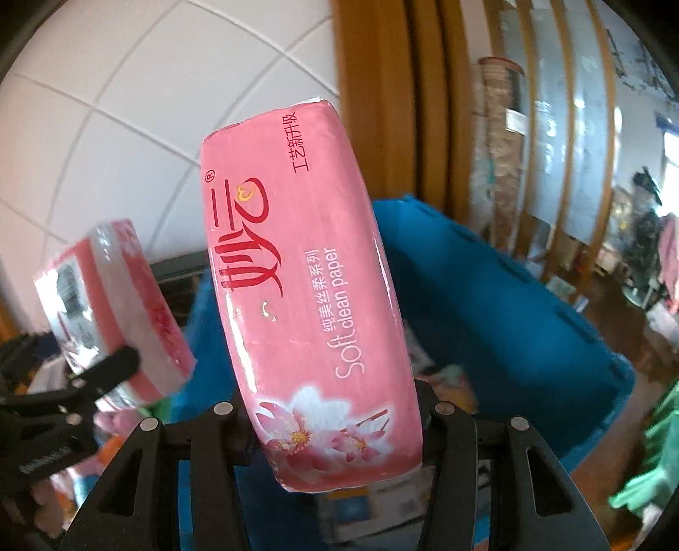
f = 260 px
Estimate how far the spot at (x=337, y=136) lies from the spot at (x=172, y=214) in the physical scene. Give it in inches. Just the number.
30.8
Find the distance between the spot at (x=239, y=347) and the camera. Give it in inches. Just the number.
2.8
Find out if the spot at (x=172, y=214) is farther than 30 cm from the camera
Yep.
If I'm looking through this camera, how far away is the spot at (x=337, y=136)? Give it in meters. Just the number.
0.071
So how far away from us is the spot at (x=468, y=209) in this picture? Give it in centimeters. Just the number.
93.5
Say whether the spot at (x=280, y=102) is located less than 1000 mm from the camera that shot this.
Yep.
